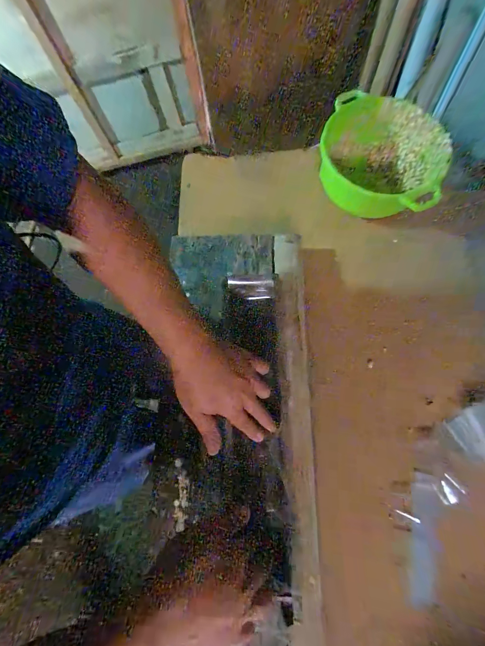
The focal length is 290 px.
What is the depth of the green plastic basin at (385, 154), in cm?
53.3
